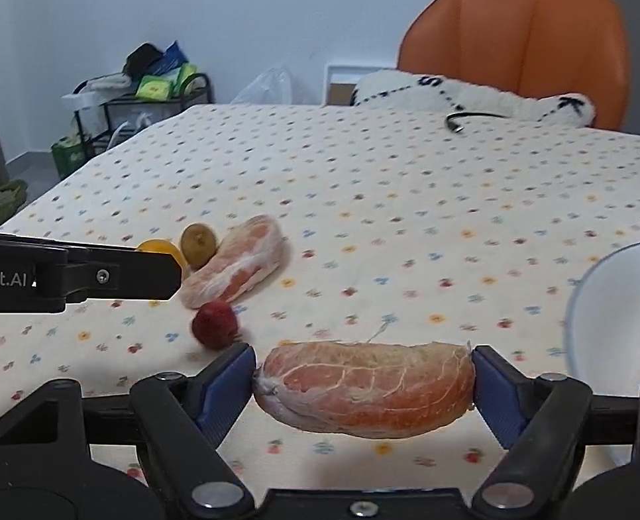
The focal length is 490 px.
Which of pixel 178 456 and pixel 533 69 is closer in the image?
pixel 178 456

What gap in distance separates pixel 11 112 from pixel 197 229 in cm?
278.3

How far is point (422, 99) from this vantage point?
2.842 ft

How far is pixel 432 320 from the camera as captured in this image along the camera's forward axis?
0.259m

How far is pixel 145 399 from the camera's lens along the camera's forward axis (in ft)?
0.282

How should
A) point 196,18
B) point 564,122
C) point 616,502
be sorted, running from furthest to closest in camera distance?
point 196,18
point 564,122
point 616,502

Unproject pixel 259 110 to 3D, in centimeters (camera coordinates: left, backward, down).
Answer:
(7.8, -59.9, -18.5)

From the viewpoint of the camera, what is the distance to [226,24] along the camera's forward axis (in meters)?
1.792

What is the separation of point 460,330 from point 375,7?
1648mm

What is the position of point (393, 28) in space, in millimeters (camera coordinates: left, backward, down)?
(-252, -1627, -827)

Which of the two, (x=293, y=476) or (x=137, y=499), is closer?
(x=137, y=499)

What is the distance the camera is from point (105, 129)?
80.02 inches

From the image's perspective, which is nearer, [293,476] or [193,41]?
[293,476]

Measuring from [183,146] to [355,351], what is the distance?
1.438ft

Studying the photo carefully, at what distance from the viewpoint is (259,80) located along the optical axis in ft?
5.386

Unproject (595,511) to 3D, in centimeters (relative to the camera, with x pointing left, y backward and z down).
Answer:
(-3.3, -4.9, 3.2)

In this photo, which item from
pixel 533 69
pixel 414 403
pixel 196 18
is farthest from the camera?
pixel 196 18

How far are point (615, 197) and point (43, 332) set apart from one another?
437mm

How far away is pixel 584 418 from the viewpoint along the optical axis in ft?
0.248

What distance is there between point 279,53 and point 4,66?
1699 millimetres

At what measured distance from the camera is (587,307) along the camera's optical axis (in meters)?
0.204

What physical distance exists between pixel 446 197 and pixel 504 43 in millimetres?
678

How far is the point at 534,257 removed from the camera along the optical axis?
0.983 ft
